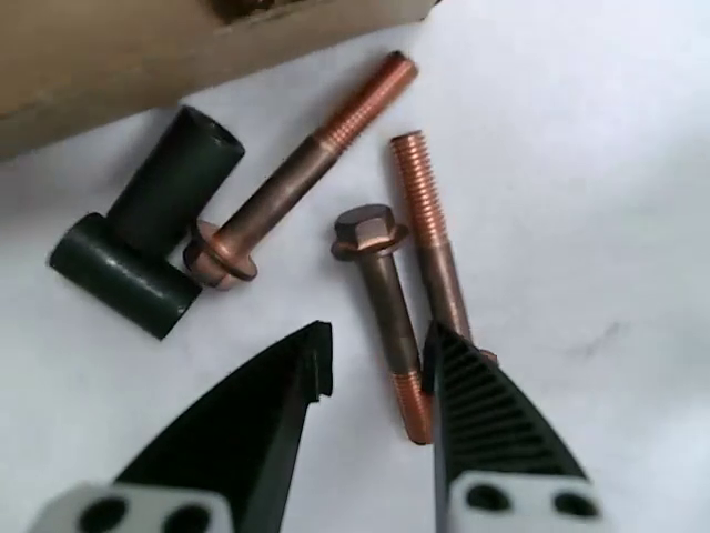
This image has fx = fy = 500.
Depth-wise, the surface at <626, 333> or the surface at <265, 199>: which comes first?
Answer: the surface at <265, 199>
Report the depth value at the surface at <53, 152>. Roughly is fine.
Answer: ~14 centimeters
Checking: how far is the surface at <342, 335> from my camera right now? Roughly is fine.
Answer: ~16 centimeters
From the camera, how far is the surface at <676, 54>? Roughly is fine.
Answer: ~14 centimeters
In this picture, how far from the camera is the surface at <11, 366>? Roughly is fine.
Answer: ~16 centimeters
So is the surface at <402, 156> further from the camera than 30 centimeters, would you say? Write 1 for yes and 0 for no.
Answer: 0
